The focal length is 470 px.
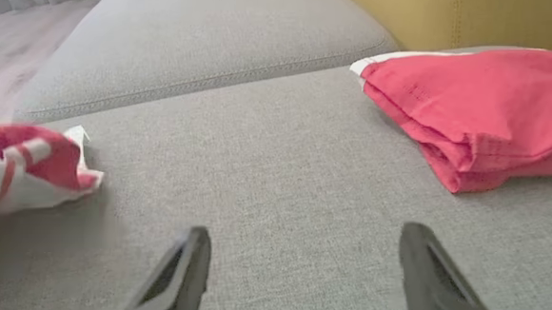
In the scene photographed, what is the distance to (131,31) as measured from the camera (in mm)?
741

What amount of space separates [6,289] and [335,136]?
21.1 centimetres

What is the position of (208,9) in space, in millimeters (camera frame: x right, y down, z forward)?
(-108, -235, 793)

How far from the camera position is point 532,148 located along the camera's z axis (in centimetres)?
24.2

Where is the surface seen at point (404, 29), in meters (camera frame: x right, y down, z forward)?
(0.189, -0.182, 0.699)

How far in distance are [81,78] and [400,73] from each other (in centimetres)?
46.8

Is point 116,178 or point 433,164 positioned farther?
point 116,178

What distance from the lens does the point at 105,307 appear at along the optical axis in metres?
0.213

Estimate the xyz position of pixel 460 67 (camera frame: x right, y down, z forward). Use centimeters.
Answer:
(11.9, -5.7, 30.4)

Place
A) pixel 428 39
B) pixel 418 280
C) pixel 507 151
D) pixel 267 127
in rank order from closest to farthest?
pixel 418 280 → pixel 507 151 → pixel 267 127 → pixel 428 39

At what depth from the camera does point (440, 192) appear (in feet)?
0.831

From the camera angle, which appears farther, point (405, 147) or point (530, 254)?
point (405, 147)

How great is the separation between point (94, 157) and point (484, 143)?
0.258m

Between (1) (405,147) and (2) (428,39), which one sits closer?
(1) (405,147)

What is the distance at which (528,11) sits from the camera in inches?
22.63

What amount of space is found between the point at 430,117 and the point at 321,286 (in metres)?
0.140

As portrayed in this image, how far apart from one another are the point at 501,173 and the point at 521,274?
64 millimetres

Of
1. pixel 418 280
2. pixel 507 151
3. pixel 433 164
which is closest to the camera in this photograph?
pixel 418 280

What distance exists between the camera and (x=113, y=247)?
24.8 cm

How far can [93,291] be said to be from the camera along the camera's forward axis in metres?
0.223

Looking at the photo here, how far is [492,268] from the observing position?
0.671ft

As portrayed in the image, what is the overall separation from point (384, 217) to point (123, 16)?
738 mm

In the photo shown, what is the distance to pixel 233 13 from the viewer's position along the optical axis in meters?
0.742
